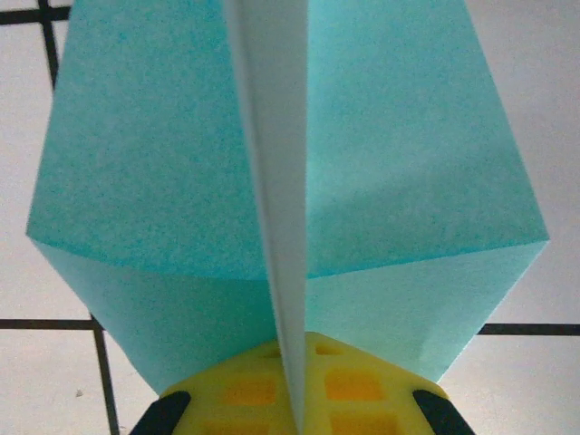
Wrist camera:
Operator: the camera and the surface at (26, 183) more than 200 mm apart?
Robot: No
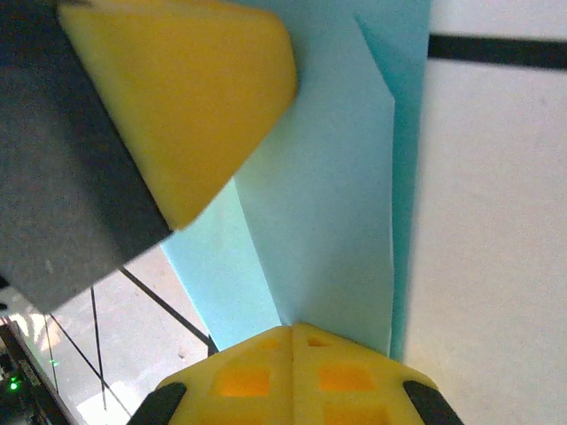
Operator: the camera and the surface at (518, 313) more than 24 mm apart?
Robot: Yes
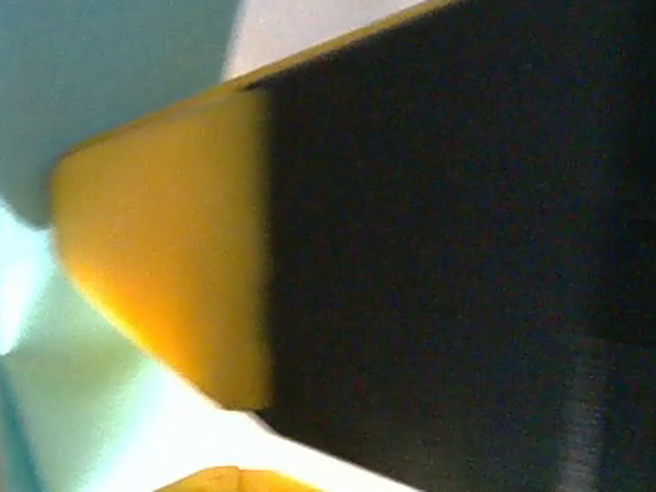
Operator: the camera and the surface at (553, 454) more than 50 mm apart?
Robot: Yes
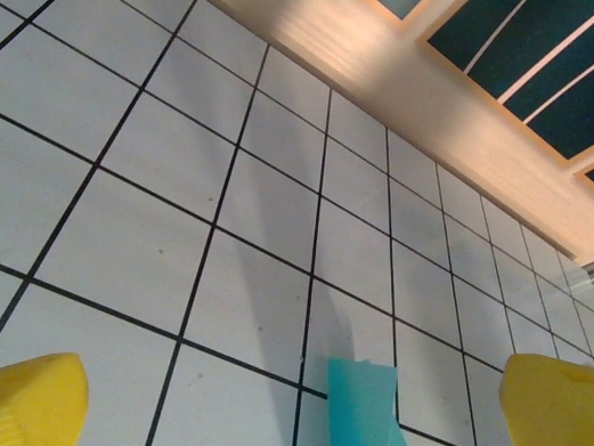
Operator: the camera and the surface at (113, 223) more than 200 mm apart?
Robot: Yes
